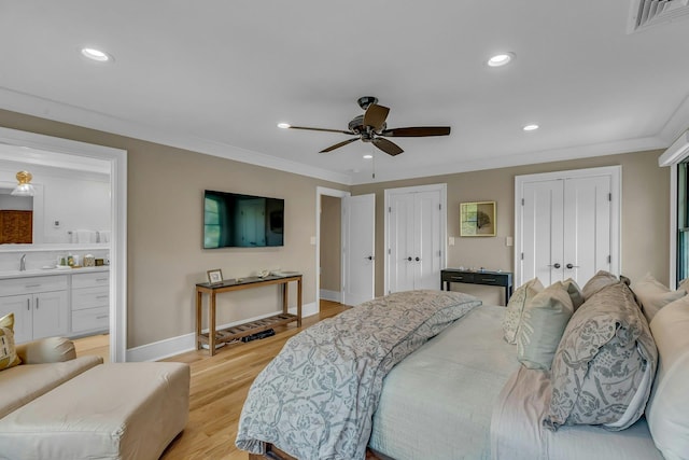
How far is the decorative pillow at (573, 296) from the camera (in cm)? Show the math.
Edge pixels: (568, 278), (579, 306)
True size ≈ 16.9 cm
Apparent size = √((579 − 568)² + (306 − 278)²) = 30 px
Focal length ≈ 320 px
Distance = focal length × true size ÷ apparent size = 320 × 16.9 ÷ 30 = 180.3 cm
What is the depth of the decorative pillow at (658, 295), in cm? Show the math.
Edge pixels: (647, 320), (684, 291)
True size ≈ 23.0 cm
Apparent size = √((684 − 647)² + (320 − 291)²) = 47 px
Distance = focal length × true size ÷ apparent size = 320 × 23.0 ÷ 47 = 156.6 cm
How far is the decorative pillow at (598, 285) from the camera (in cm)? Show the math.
Edge pixels: (582, 298), (618, 277)
True size ≈ 24.7 cm
Apparent size = √((618 − 582)² + (298 − 277)²) = 42 px
Distance = focal length × true size ÷ apparent size = 320 × 24.7 ÷ 42 = 188.2 cm
